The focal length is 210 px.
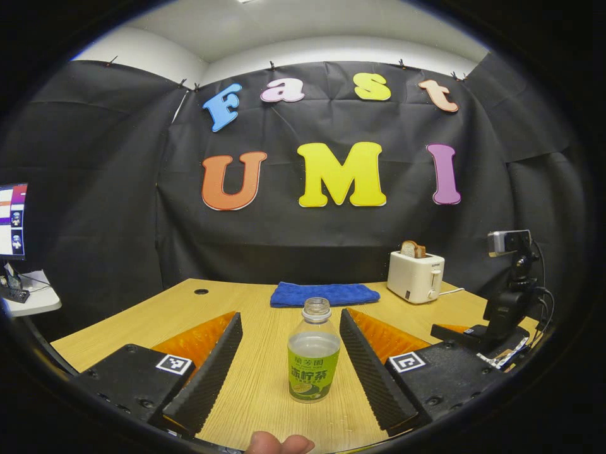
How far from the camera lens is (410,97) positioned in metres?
0.722

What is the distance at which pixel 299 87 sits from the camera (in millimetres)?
776

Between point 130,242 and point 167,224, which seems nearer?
point 130,242

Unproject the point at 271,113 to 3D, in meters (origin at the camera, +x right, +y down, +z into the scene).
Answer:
(-0.134, -0.598, 0.786)

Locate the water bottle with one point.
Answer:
[314, 356]

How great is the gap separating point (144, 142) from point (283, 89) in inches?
30.00

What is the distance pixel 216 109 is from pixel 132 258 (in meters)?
0.927

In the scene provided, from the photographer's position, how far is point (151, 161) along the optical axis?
2.477 ft

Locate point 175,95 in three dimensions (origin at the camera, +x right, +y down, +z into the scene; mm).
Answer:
(-770, -952, 808)

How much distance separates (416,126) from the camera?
721 mm

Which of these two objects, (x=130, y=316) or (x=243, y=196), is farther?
(x=243, y=196)

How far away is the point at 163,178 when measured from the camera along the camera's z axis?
80.3cm

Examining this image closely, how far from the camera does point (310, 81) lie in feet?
2.539

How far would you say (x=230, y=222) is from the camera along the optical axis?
2.536 ft

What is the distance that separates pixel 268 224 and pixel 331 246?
253mm

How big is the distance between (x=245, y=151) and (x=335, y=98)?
50.9 cm

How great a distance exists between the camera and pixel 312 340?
171 millimetres

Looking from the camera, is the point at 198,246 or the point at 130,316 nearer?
the point at 130,316
